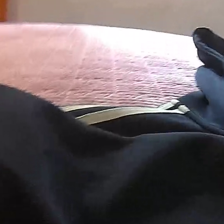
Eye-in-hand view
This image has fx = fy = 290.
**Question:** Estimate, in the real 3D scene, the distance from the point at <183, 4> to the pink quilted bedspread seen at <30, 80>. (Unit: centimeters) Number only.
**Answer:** 165

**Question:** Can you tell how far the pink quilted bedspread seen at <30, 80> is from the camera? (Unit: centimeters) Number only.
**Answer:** 41

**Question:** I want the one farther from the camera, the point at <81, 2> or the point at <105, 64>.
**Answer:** point at <81, 2>

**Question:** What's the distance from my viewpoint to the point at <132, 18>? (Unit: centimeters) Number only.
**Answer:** 184

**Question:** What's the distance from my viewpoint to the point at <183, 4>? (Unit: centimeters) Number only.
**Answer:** 181

